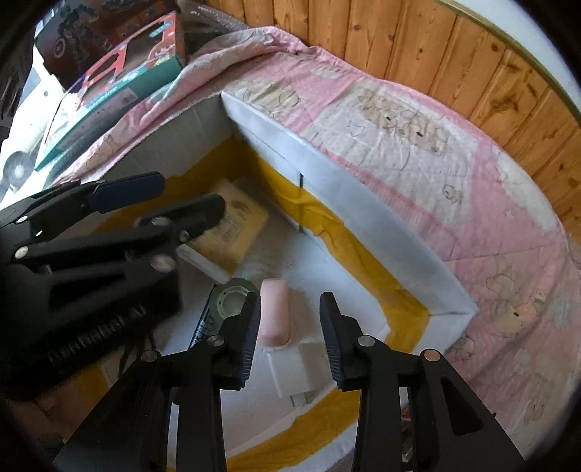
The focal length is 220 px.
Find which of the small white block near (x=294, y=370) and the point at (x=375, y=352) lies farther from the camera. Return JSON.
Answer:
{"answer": "small white block near (x=294, y=370)"}
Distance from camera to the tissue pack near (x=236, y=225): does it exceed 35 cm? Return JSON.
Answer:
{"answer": false}
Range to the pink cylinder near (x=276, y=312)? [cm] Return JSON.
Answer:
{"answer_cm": 16.6}
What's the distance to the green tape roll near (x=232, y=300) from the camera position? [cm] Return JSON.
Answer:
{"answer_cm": 19.3}
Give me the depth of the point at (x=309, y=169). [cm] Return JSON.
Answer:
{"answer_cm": 12.4}
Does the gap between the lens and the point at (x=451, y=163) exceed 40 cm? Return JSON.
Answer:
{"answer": false}
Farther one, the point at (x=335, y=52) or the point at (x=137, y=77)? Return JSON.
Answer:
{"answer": "point at (x=335, y=52)"}
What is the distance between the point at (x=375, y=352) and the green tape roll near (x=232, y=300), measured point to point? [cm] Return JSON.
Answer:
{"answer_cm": 14.8}
